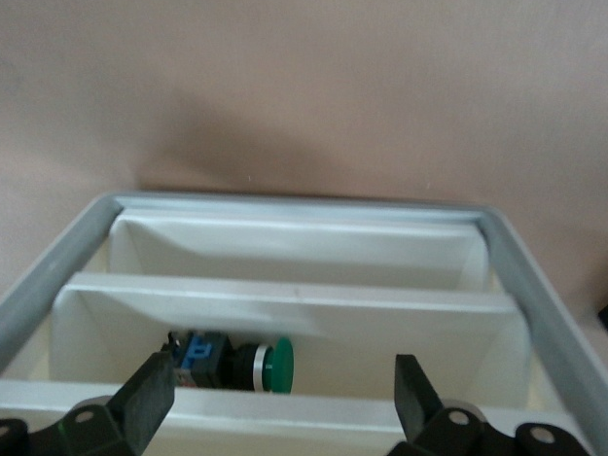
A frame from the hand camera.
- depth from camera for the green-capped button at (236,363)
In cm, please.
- 22.0 centimeters
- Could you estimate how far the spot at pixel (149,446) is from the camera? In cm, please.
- 17.4 centimeters
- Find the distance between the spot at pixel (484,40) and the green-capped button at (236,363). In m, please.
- 0.228 meters
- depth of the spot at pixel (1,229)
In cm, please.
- 32.4 centimeters
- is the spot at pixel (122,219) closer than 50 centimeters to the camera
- Yes
